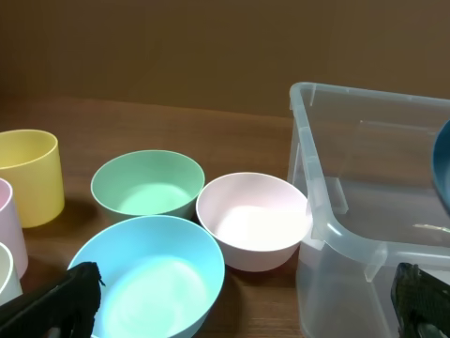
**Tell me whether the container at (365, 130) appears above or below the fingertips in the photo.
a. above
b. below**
a

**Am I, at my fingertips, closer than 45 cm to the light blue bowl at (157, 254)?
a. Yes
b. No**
a

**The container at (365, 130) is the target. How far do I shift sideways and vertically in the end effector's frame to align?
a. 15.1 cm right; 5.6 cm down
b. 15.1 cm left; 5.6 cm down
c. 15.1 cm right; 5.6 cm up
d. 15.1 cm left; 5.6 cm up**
a

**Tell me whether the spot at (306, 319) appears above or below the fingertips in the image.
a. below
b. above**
a

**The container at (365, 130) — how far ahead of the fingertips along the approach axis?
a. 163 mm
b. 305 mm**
b

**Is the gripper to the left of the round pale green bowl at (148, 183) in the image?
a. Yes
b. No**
b

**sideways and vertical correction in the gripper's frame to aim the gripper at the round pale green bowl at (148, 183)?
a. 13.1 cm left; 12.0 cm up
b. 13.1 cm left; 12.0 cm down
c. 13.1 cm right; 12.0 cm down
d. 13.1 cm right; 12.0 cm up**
b

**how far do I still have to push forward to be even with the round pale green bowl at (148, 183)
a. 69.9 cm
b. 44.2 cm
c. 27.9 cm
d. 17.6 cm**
c

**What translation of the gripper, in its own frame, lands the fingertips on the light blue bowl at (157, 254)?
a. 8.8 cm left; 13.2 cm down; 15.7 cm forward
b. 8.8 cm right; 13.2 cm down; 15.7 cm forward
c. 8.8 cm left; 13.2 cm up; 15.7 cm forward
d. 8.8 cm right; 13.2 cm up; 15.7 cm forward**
a

